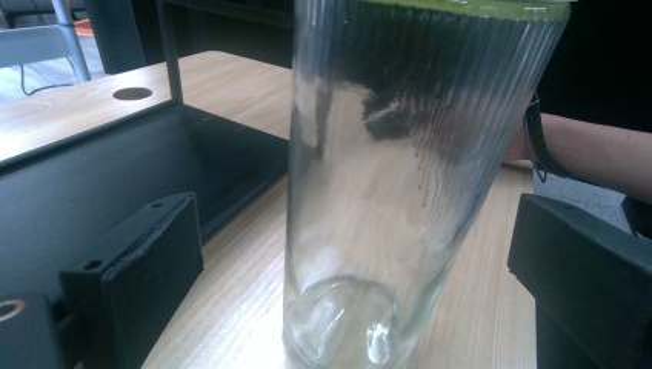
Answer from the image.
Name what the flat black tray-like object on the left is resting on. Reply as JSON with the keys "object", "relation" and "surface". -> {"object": "flat black tray-like object", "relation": "on", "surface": "wooden table"}
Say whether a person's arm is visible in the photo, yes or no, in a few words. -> Yes, on the right.
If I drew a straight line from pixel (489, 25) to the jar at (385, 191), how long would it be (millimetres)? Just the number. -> 52
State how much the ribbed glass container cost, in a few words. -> Can't tell from the photo.
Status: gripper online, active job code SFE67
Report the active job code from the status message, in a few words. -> SFE67
